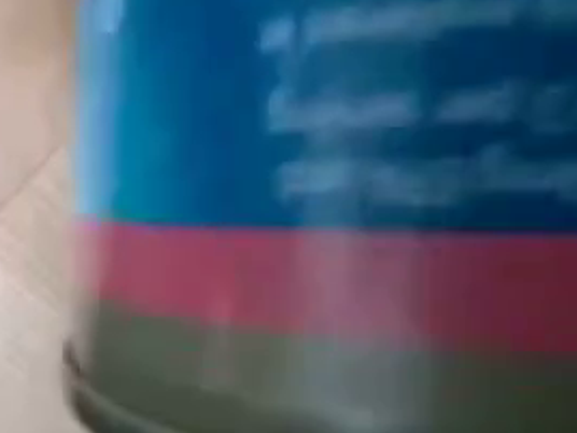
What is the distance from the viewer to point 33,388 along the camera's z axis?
11.8 centimetres

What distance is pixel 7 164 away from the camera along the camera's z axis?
112 millimetres

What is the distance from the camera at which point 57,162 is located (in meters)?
0.111

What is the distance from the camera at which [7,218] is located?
0.371 feet

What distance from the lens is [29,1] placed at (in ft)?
0.352

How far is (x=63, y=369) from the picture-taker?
117 millimetres

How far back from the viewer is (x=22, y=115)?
0.110 meters
